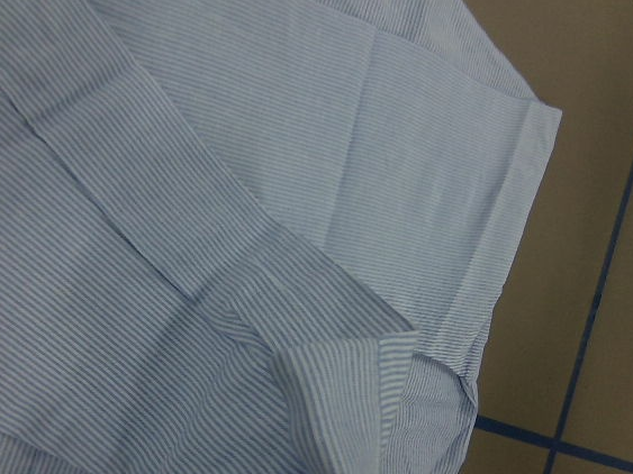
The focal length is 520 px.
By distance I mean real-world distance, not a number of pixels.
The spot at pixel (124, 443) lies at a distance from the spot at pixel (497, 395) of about 28cm.
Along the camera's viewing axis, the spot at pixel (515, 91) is 40cm out.
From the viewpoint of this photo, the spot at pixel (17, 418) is 23cm away.
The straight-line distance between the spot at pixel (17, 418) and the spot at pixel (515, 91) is 38cm.
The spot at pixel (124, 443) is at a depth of 25cm.
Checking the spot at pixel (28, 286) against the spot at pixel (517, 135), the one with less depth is the spot at pixel (28, 286).
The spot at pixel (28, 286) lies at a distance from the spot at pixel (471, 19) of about 32cm.
